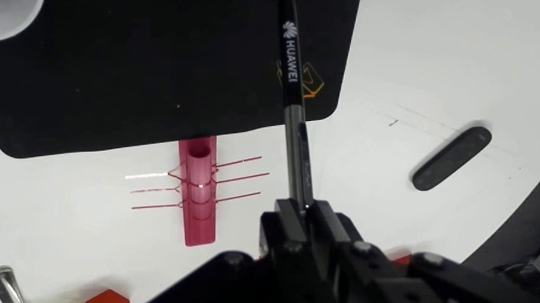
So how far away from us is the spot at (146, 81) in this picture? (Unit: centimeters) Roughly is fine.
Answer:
approx. 44 centimeters
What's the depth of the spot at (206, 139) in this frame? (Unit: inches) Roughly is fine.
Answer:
approx. 20 inches
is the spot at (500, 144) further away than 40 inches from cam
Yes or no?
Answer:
no
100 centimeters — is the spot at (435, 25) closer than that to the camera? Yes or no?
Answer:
yes
